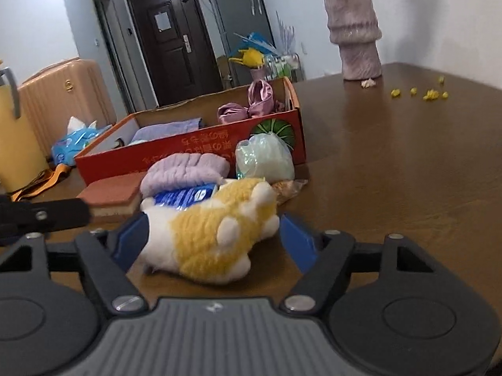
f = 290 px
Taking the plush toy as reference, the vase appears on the right side in the photo.
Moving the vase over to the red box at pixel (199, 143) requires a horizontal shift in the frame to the left.
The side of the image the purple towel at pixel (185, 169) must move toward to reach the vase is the right.
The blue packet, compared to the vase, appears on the left side in the image.
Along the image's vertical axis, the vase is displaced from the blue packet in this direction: up.
